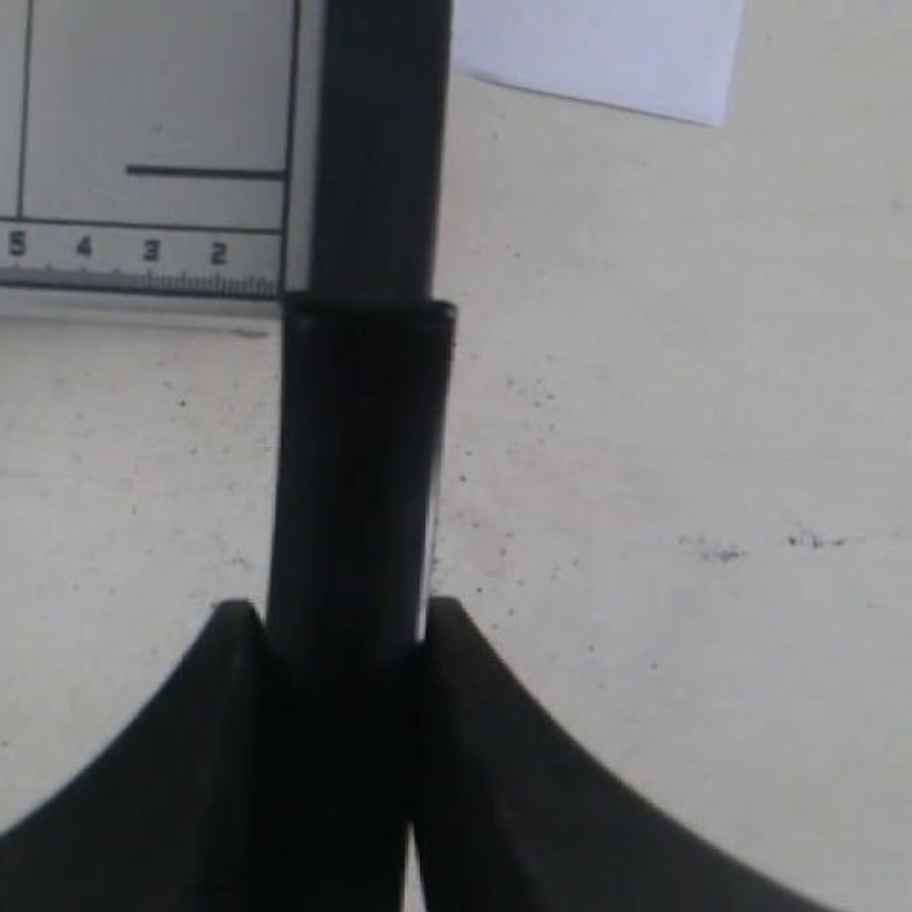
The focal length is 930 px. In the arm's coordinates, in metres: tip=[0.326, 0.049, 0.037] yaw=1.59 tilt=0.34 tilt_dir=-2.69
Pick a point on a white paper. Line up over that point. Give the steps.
White paper: pixel (645, 56)
Where the gripper would land: (332, 665)
Gap right in the image: about 0.045 m
Gap up in the image: about 0.092 m
Image right, in the arm's axes = (cos(yaw), sin(yaw)) = (cos(1.59), sin(1.59)) = (-0.019, 1.000)
Image up, in the arm's axes = (-sin(yaw), cos(yaw)) = (-1.000, -0.019)
Move = gap right * image right + gap up * image up = 0.045 * (-0.019, 1.000) + 0.092 * (-1.000, -0.019) = (-0.093, 0.043) m
New position = tip + move = (0.326, 0.049) + (-0.093, 0.043) = (0.233, 0.092) m
Distance to move = sqrt((-0.093)^2 + 0.043^2) = 0.102 m
Already lined up (within 0.02 m)? 0.102 >= 0.02, so no
